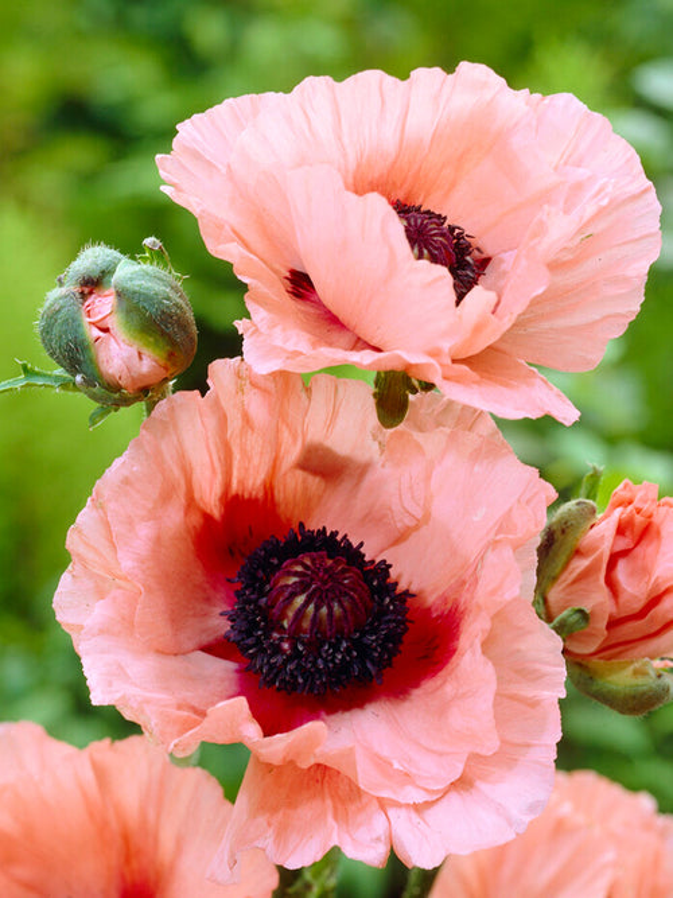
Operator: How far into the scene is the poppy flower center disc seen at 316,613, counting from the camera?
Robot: 40.9 centimetres.
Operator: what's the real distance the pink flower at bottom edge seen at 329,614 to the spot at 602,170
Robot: 11.5 centimetres.
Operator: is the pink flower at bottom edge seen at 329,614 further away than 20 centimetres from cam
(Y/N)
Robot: Y.
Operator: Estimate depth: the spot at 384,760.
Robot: 38.2 centimetres.
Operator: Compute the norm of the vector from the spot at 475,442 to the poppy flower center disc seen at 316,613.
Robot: 5.3 centimetres.
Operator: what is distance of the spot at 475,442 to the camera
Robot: 39.5 centimetres.
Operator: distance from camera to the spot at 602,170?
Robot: 40.1 centimetres.
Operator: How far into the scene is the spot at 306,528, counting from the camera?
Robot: 42.7 centimetres.
